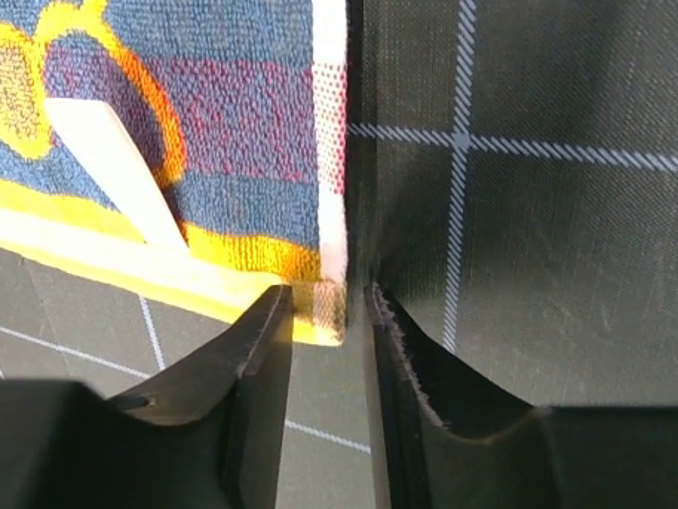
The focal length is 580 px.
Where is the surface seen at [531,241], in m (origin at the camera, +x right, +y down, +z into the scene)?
(0.042, -0.003, 0.125)

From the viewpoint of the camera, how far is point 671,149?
4.08 inches

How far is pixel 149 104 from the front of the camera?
0.143 metres

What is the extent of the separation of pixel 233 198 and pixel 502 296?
0.070m

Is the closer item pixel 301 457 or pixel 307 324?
pixel 307 324

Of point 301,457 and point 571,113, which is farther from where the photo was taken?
point 301,457

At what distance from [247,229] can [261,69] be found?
1.71 inches

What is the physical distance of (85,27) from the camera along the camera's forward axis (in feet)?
0.455

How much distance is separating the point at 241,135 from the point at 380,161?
3.4 cm

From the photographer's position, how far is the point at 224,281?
166mm

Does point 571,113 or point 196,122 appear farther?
point 196,122

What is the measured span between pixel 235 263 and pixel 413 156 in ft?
0.201

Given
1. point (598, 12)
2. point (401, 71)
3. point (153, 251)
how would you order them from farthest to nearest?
point (153, 251) > point (401, 71) > point (598, 12)

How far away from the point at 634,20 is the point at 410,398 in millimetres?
73

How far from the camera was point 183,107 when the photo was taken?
139mm

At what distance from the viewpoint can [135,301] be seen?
19.9 centimetres

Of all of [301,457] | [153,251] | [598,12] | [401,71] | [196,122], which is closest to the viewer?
[598,12]

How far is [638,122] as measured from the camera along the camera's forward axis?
10.4 centimetres

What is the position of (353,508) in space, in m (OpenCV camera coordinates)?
(0.005, 0.090, 0.211)

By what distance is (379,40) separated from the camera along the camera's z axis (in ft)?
0.378

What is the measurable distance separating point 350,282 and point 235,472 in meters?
0.082

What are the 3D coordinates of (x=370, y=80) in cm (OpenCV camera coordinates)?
(0.7, -3.7, 12.1)

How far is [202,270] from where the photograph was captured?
168 millimetres
